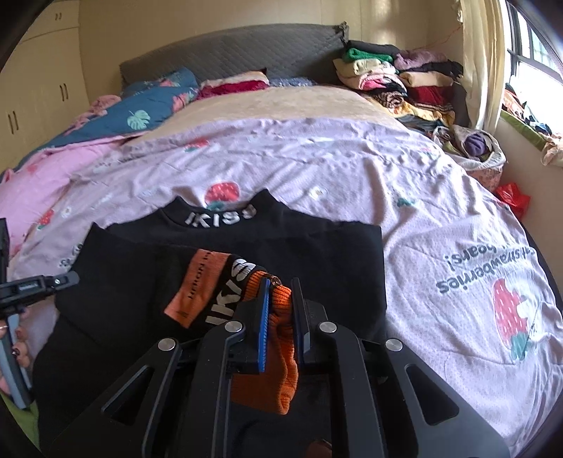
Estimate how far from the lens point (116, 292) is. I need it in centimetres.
Around 17.6 centimeters.
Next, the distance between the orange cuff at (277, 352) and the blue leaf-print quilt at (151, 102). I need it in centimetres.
Around 114.4 centimeters.
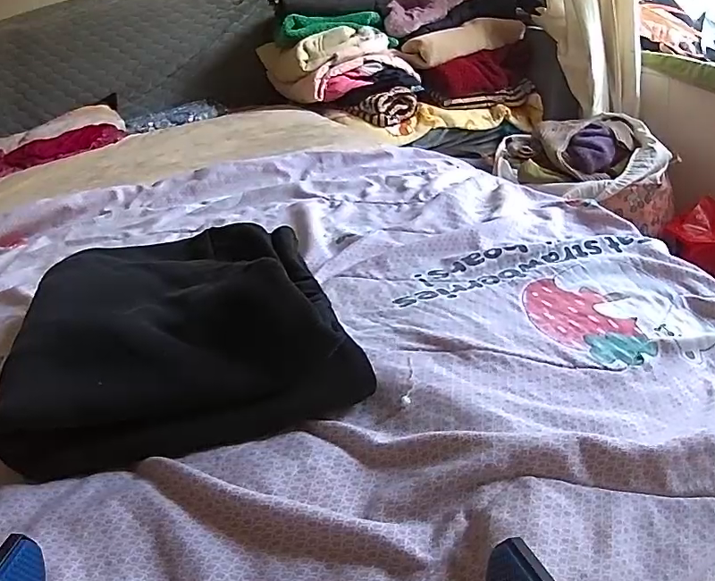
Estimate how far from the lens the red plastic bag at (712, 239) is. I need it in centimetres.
Around 129.5 centimeters.
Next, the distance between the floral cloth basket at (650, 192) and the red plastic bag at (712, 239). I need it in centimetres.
Around 21.8 centimeters.
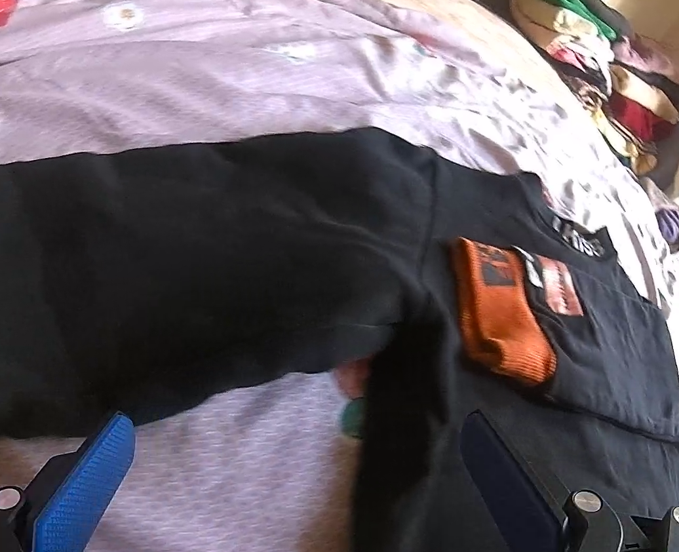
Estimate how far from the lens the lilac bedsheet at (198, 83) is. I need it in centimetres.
Around 22.7 centimeters.
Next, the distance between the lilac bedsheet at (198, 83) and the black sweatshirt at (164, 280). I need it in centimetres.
Around 15.1 centimeters.
